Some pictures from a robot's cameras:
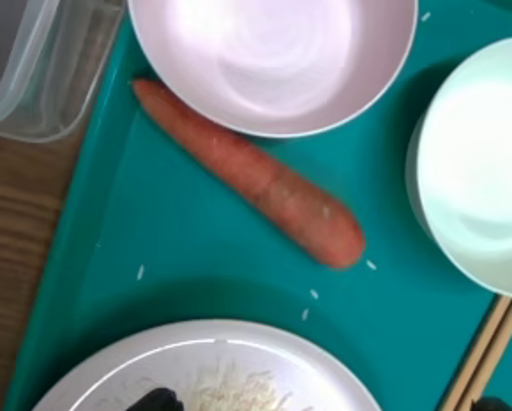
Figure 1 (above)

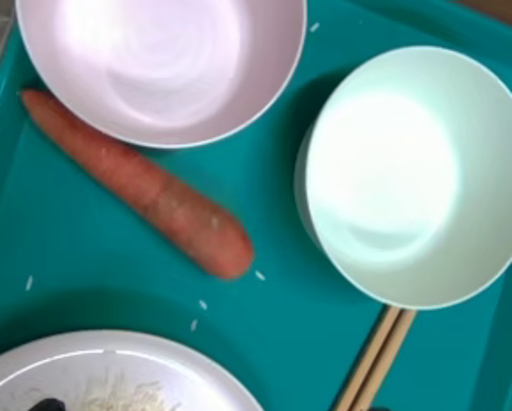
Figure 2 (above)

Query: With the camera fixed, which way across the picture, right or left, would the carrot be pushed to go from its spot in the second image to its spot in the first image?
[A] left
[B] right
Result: B
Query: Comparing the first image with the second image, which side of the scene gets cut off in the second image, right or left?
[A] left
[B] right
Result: A
